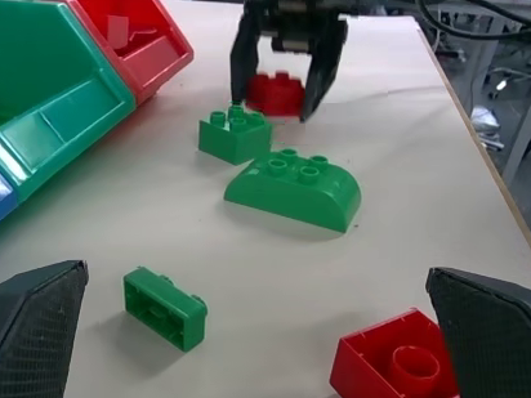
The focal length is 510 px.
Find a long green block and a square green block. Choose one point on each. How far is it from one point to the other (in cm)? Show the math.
Long green block: pixel (61, 106), depth ≈ 24.2 cm
Square green block: pixel (236, 137), depth ≈ 28.7 cm
Gap across the image ≈ 8.5 cm
Depth gap = 28.7 - 24.2 = 4.5 cm
Straight-line distance = sqrt(gap across the image^2 + depth gap^2) = sqrt(8.5^2 + 4.5^2) = 9.6 cm
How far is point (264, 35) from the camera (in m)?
0.357
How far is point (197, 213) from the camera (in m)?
0.248
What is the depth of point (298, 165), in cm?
25.6
